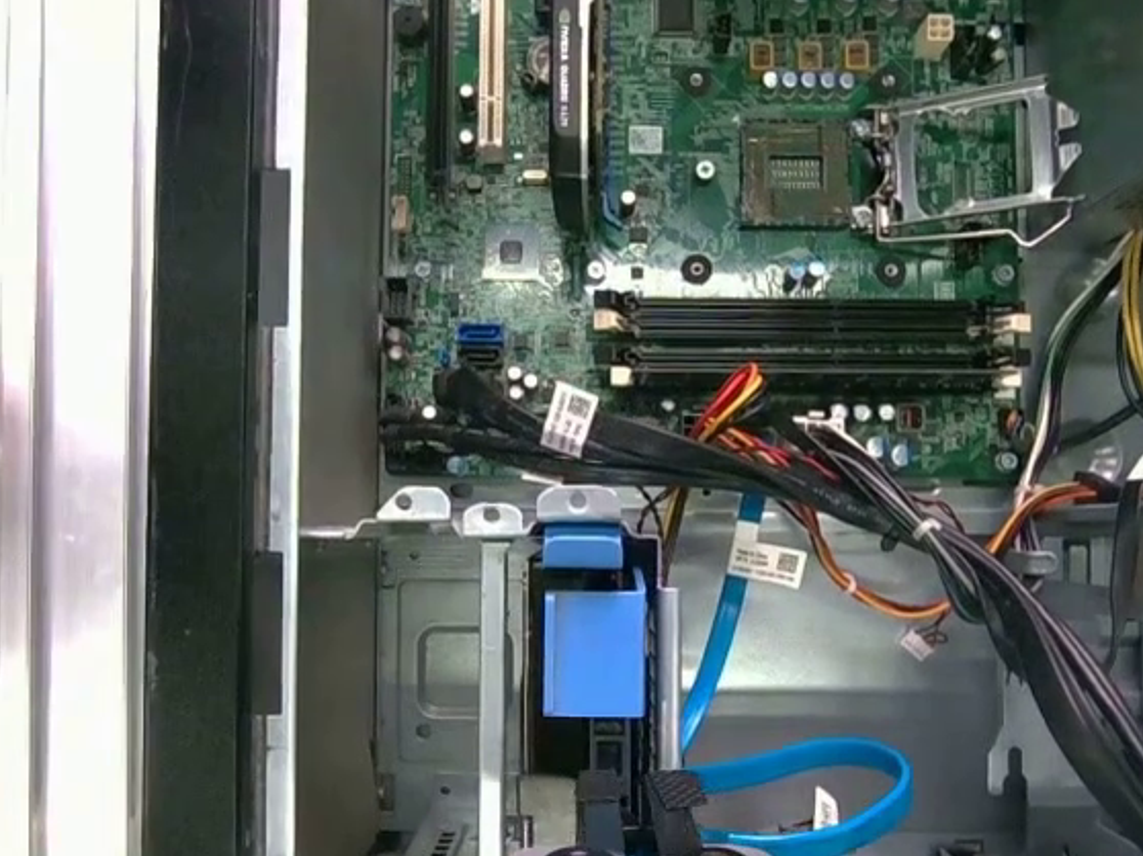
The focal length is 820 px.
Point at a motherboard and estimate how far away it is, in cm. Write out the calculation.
Position in the image: (638, 209)
Endpoints: (387, 226), (1014, 240)
Apparent span = sqrt((1014 - 387)**2 + (240 - 226)**2) = 627 px
Physical span ~ 24.1 cm
Depth = focal length * physical span / apparent span = 820 * 24.1 / 627 = 31.5 cm
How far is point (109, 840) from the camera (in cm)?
32.9
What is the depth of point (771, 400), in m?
0.309
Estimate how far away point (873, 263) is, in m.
0.314
